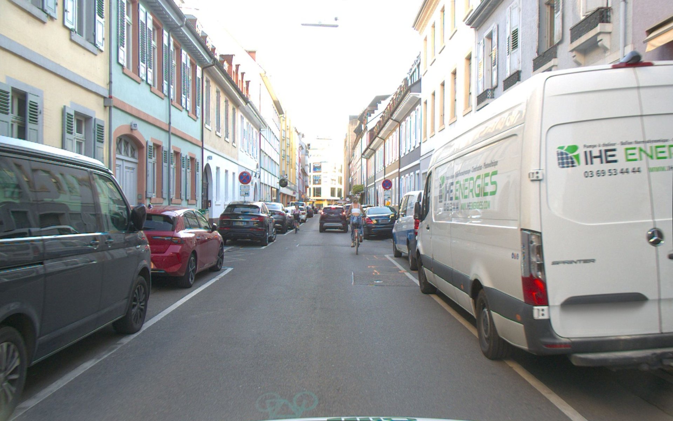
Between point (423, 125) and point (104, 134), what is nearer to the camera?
point (104, 134)

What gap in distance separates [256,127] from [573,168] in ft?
144

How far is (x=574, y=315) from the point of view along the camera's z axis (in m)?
4.38

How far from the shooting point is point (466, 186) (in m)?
6.66

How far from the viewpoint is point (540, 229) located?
439 centimetres

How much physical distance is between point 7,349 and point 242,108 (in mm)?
35177

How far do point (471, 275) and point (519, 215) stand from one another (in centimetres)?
188

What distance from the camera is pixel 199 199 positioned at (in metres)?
26.1

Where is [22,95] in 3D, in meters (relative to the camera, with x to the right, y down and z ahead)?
(-6.24, -2.07, 11.04)

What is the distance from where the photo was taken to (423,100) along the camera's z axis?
33639 mm

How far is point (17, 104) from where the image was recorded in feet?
36.1

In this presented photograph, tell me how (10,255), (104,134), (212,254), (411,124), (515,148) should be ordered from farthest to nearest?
1. (411,124)
2. (104,134)
3. (212,254)
4. (515,148)
5. (10,255)

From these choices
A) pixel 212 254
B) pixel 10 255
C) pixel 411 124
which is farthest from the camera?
pixel 411 124

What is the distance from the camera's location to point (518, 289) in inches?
189

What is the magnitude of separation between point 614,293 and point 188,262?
7664mm

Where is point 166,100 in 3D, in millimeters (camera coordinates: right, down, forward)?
(-6401, -3701, 20615)

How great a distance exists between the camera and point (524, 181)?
4625mm

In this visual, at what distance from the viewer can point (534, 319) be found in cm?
450

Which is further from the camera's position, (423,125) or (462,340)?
(423,125)

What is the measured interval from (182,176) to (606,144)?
66.9ft

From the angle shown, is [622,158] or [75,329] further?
[75,329]

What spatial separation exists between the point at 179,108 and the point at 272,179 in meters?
38.1

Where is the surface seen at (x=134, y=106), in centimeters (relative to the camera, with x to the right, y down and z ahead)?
(-632, -291, 1723)
